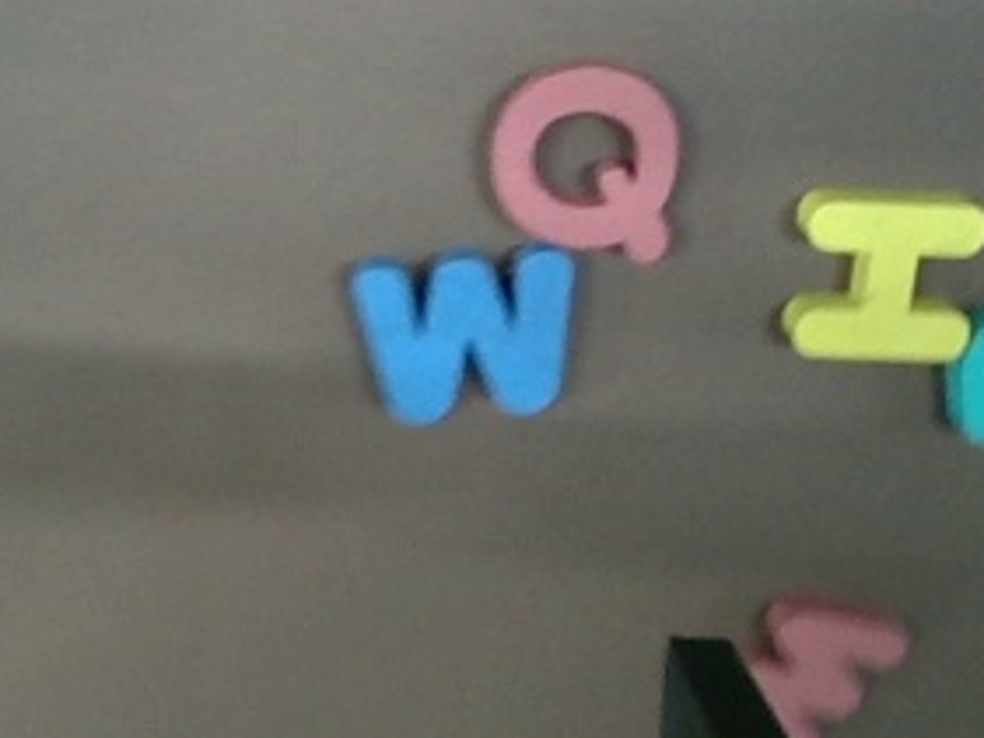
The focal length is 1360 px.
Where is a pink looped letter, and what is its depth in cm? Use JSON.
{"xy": [632, 190], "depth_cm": 23.8}
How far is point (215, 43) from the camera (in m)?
0.237
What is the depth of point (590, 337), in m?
0.253
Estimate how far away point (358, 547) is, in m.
0.266
